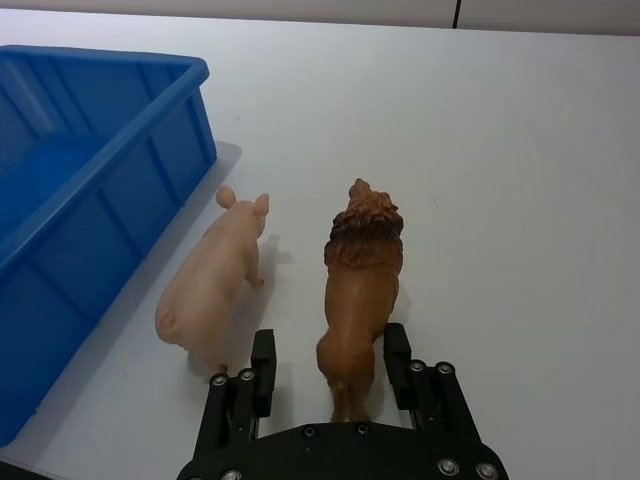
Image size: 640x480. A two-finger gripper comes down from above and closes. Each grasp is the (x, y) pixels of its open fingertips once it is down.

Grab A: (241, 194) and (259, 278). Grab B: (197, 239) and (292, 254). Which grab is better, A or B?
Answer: B

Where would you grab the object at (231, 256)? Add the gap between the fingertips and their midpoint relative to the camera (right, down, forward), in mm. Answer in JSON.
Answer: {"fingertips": [[175, 256], [303, 275]], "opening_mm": 73, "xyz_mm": [-43, 14, 209]}

